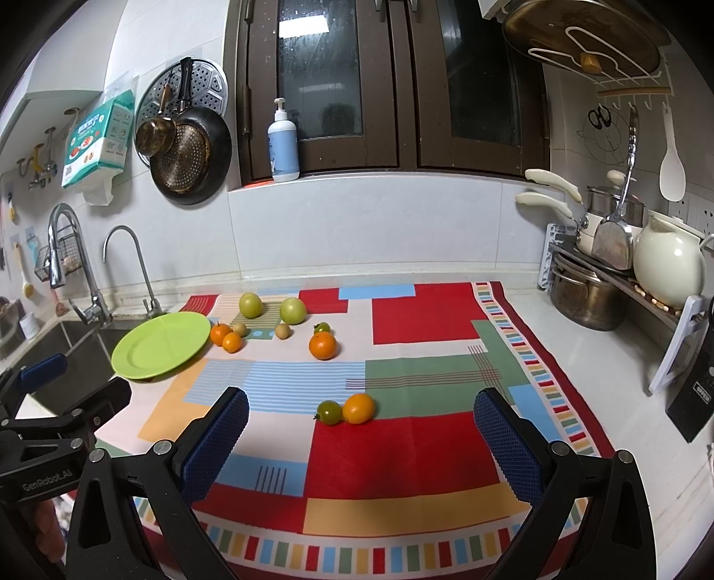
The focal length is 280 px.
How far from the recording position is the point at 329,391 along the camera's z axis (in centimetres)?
33.5

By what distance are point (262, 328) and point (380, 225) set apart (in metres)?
0.307

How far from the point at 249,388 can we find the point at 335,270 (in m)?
0.324

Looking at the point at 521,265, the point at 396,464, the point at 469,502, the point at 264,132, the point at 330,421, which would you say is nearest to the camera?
the point at 469,502

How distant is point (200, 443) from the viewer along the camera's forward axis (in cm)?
6.8

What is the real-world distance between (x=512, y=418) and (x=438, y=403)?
0.790ft

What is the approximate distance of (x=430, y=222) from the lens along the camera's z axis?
53.6 centimetres

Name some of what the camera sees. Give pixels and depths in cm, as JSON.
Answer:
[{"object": "cloth", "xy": [401, 454], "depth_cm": 24.7}, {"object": "orange fruit", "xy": [359, 408], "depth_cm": 27.9}]

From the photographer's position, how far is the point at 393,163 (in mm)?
540

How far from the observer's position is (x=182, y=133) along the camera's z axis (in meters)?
0.391

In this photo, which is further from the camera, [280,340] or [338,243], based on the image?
[338,243]

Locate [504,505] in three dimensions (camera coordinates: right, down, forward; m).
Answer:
(0.131, 0.181, 0.176)

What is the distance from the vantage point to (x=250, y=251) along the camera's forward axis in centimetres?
56.9

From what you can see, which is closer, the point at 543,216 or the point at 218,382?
the point at 218,382

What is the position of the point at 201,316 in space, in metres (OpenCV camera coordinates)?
(-0.319, 0.019, 0.484)

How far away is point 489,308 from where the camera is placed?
500 millimetres

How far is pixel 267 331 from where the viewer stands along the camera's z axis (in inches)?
18.32

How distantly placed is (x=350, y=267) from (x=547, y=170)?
1.839 ft
